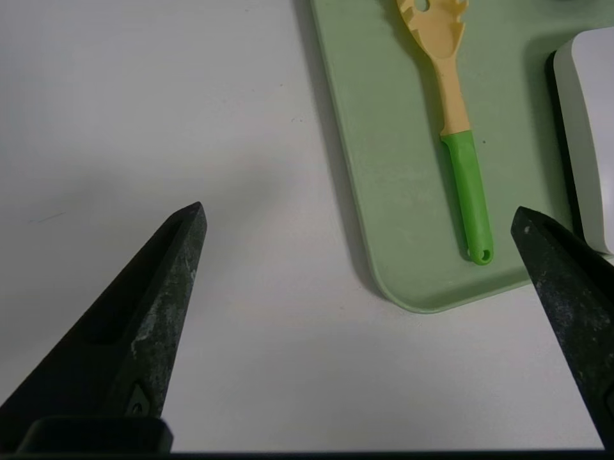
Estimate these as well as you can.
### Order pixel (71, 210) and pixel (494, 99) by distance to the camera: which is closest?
pixel (71, 210)

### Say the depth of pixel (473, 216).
225 mm

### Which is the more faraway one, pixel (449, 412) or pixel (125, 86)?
pixel (449, 412)

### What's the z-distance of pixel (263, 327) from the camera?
220 mm

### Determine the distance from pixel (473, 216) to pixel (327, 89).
106 mm

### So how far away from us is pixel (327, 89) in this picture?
223 mm

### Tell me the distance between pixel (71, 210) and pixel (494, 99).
236 mm

